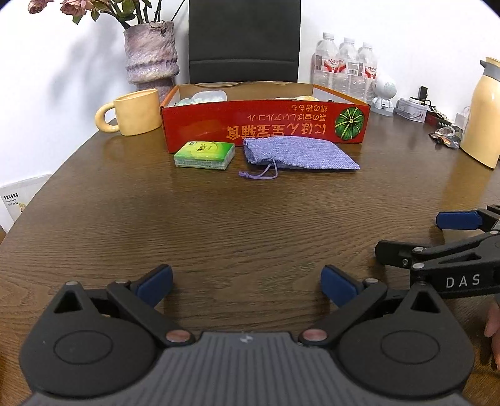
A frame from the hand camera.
To make the purple drawstring pouch's bounding box enclose the green tissue pack as well, do you extend it on the left or right side?
left
If I drag the purple drawstring pouch straight away from the green tissue pack, which way does it move in the image, right or left?
right
Relative to the purple vase, is steering to the left a move toward or away from it?
toward
